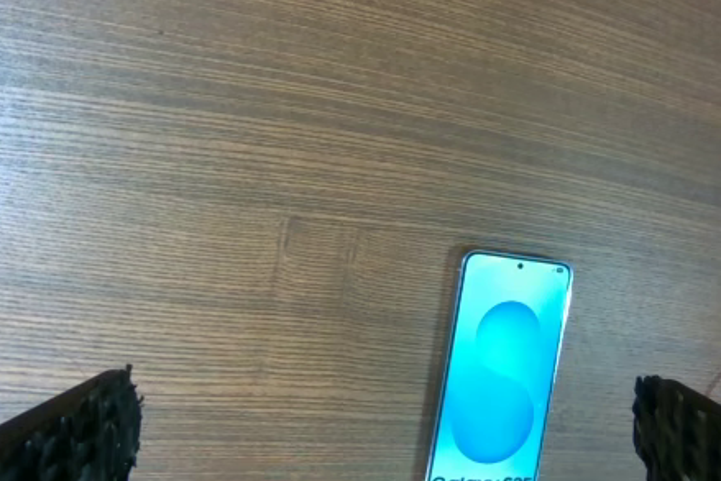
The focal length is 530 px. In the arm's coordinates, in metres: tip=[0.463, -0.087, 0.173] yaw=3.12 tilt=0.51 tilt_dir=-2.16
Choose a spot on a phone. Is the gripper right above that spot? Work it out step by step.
Phone: at (514, 289)
Where the gripper would land: (290, 268)
Offset right in the image ~ 0.125 m
Offset up in the image ~ -0.015 m
Image right, in the arm's axes = (cos(yaw), sin(yaw)) = (cos(3.12), sin(3.12)) = (-1.000, 0.022)
Image up, in the arm's axes = (-sin(yaw), cos(yaw)) = (-0.022, -1.000)
Move = offset right * image right + offset up * image up = 0.125 * (-1.000, 0.022) + (-0.015) * (-0.022, -1.000) = (-0.125, 0.018) m
New position = tip + move = (0.463, -0.087) + (-0.125, 0.018) = (0.338, -0.069) m
Distance to move = sqrt((-0.125)**2 + 0.018**2) = 0.126 m
Lined up (within 0.02 m)? 0.126 >= 0.02, so no
